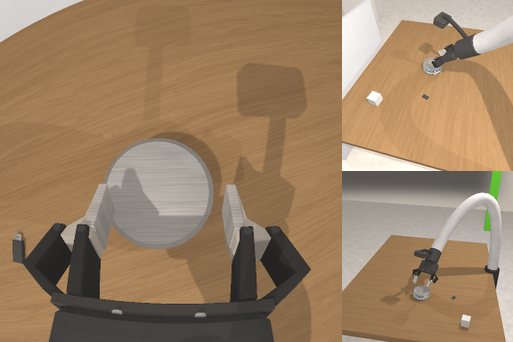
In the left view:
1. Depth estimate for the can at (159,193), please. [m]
approximately 0.172 m
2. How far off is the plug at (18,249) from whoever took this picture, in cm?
approximately 19.6 cm
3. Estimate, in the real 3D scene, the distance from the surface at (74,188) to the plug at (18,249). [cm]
approximately 9.1 cm
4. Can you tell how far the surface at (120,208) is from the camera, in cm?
approximately 17.1 cm
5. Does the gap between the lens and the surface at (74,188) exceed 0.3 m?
no
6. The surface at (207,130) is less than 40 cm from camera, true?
yes
